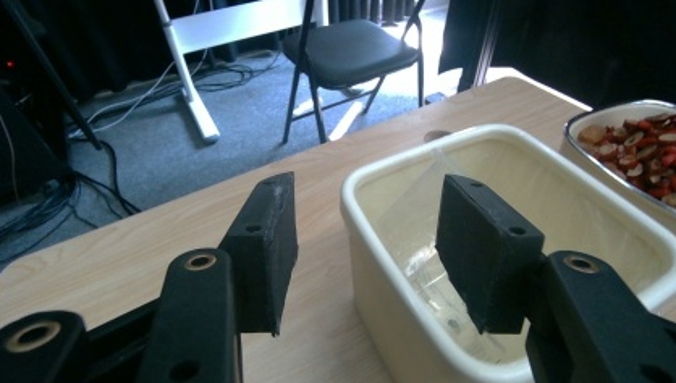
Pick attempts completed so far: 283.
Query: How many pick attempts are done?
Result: So far, 283 pick attempts have been completed.
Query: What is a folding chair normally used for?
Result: Sitting on.
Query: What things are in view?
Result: A cream bin with a clear liner, a dish of reddish-brown pieces, a wooden table, a black folding chair, cables and a black gripper are in view.
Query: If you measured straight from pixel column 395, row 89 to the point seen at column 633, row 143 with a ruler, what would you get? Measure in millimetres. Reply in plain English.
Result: That's roughly 1583 mm.
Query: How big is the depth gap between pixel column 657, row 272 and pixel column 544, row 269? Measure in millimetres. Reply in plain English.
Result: Approximately 127 mm.
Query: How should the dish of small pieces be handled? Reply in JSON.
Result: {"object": "dish of small pieces", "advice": "Grip it firmly by the rim and keep it level so nothing spills."}
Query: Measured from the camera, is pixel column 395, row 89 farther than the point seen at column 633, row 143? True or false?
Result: true
